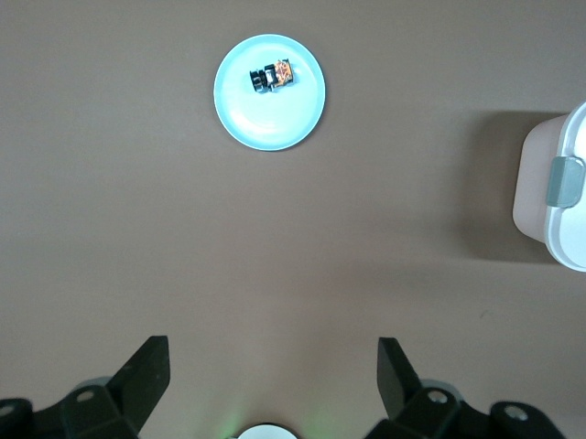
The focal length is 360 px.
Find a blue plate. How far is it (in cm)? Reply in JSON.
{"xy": [271, 121], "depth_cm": 60.6}
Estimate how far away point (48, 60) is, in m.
0.610
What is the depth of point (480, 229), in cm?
62.2
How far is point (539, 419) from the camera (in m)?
0.095
